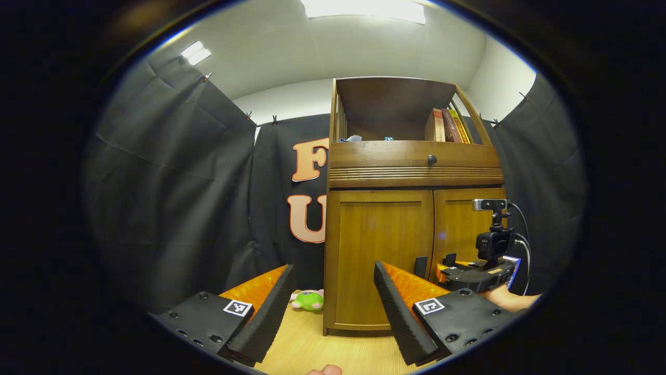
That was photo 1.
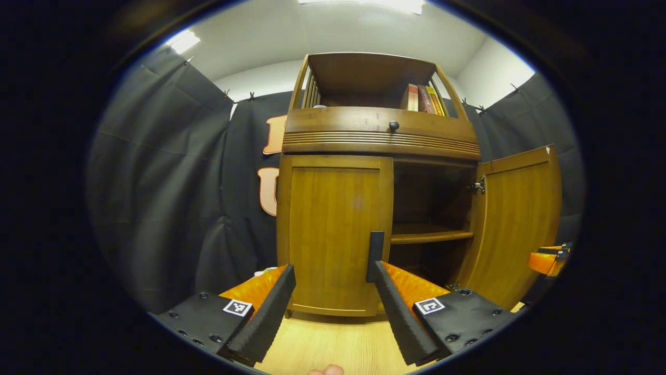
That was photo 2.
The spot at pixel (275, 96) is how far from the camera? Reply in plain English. That's 1067 mm.
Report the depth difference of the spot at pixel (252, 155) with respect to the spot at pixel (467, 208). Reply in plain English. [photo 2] Depth difference is 598 mm.
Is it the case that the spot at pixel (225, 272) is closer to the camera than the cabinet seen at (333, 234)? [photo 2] Nope.
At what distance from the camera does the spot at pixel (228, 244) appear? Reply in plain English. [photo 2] Its depth is about 854 mm.
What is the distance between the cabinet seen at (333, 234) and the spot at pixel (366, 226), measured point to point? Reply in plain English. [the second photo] About 84 mm.
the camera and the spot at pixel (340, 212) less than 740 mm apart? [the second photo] Yep.
